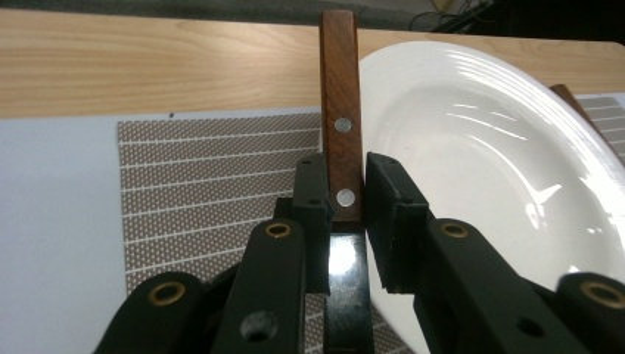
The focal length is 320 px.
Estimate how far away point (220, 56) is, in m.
0.234
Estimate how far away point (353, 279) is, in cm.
8.3
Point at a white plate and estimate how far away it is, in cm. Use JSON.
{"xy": [515, 170], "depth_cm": 22.3}
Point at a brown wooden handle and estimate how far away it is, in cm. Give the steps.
Pixel: (339, 42)
Edges: (323, 118), (360, 116)
Span in pixels = √((360 - 323)² + (118 - 116)²) = 37 px
True span ≈ 1.2 cm
Depth = focal length × true span / span in pixels = 320 × 1.2 / 37 = 10.4 cm
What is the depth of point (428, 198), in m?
0.193
